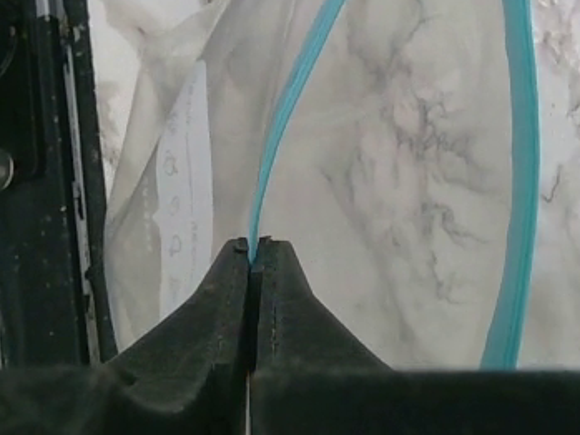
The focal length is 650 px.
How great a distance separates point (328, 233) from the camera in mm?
347

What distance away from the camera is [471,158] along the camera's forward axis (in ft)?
1.05

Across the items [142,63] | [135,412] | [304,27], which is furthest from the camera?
[142,63]

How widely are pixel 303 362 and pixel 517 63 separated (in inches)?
10.78

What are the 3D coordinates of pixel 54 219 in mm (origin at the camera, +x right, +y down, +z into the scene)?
(-152, 1, 421)

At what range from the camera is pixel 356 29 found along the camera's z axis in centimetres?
34.7

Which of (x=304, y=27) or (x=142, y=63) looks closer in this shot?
(x=304, y=27)

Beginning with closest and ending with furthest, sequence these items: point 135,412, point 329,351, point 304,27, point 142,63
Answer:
point 135,412
point 329,351
point 304,27
point 142,63

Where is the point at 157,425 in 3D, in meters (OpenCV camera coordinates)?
(-0.009, 0.013, 0.043)

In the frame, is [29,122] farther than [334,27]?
Yes

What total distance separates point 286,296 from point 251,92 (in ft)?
0.89

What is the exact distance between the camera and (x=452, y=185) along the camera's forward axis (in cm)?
32.3

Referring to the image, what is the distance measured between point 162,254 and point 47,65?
15.9 centimetres

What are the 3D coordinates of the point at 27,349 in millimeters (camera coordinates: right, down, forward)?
(-168, 84, 421)

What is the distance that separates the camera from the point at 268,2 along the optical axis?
1.196 ft

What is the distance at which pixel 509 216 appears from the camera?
0.31m

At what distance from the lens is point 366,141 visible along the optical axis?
1.120ft

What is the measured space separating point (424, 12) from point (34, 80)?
0.26 metres

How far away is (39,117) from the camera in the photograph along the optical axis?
42.5 cm

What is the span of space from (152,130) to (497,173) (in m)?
0.20

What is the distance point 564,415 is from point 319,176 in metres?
0.32

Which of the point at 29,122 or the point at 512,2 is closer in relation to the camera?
the point at 512,2

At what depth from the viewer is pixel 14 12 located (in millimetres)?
426
